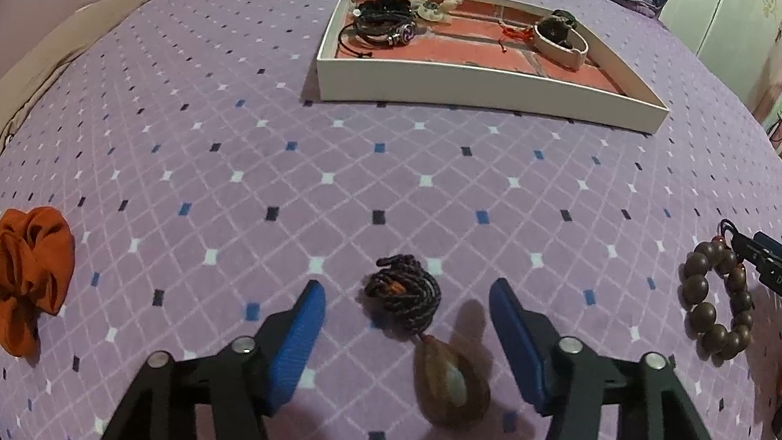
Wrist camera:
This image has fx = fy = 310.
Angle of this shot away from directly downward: 34 deg
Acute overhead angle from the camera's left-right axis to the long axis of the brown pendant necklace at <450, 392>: 65 deg
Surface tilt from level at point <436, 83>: 88 deg
